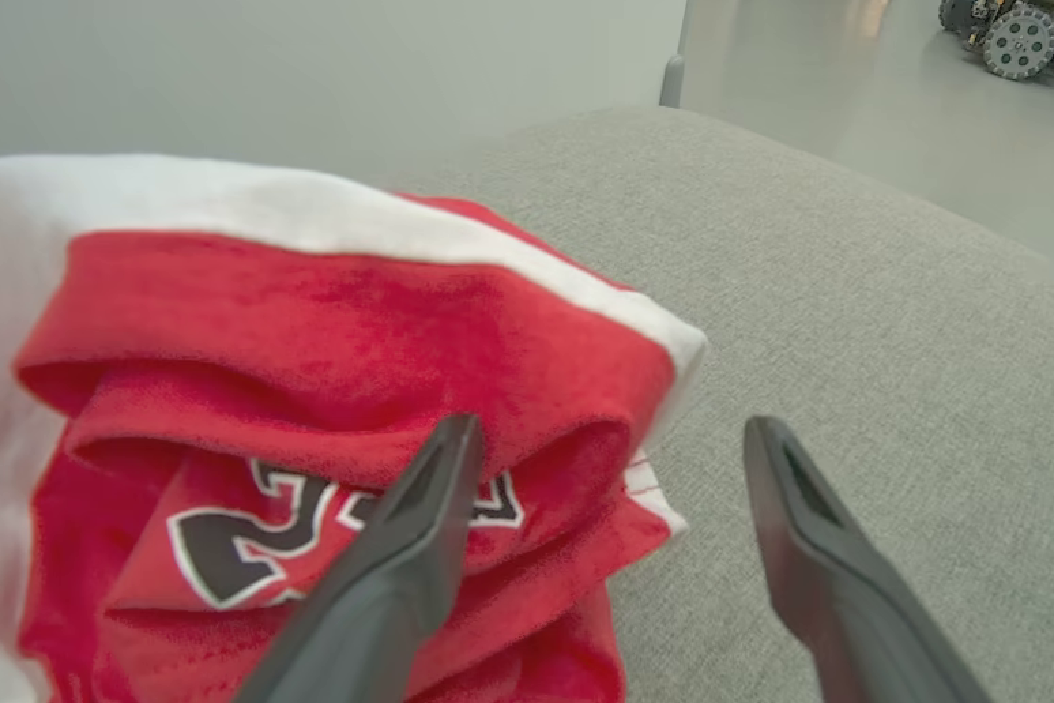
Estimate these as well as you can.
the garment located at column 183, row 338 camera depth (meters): 0.09
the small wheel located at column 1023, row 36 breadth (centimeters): 21
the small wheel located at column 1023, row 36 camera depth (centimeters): 199
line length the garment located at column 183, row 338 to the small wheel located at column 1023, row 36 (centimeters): 261
